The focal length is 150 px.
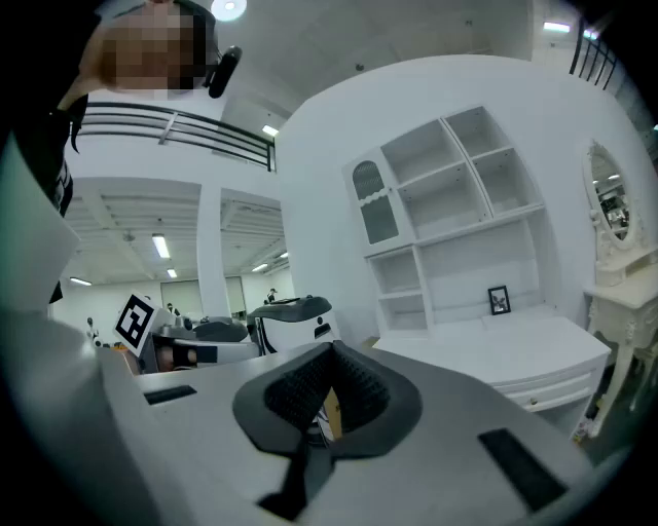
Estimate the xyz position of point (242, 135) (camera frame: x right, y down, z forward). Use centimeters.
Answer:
(-152.5, -223.2, 195.8)

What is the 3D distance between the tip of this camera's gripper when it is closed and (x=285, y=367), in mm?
40

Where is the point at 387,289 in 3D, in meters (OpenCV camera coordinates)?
(0.390, 0.163, 1.062)

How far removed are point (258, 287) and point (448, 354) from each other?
586.9 cm

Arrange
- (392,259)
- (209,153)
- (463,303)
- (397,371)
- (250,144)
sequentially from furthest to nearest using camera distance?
1. (250,144)
2. (209,153)
3. (392,259)
4. (463,303)
5. (397,371)

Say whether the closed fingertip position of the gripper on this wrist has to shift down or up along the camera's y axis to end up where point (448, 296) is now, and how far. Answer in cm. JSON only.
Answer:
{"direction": "down", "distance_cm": 14.1}

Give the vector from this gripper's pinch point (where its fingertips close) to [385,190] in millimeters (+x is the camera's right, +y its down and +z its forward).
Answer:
(320, -501, 735)

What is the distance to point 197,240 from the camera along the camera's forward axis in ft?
3.980

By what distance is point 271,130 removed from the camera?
2228 mm

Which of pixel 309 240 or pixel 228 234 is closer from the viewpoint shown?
pixel 309 240

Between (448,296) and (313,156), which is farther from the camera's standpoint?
(313,156)

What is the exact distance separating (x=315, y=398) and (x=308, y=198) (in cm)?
183.8

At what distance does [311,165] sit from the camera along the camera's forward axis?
1.665 metres

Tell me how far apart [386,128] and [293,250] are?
160.8 centimetres

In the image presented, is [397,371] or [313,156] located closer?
[397,371]

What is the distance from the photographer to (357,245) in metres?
1.310

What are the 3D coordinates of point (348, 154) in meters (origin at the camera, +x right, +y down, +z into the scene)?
(0.156, -1.090, 1.322)

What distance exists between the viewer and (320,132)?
156.1cm

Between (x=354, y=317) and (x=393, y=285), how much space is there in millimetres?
485

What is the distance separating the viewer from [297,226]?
5.993ft

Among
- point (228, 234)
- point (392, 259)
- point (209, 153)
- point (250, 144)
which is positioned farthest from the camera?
point (228, 234)

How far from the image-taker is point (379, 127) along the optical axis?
1084 millimetres

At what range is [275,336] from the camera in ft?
3.109

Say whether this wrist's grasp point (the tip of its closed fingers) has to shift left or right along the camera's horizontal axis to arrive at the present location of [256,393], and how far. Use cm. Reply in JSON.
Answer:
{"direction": "left", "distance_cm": 2.2}

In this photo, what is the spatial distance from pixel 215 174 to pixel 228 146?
3.032 ft

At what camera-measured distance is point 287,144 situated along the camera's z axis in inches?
79.87

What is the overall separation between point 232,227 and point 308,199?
1901mm
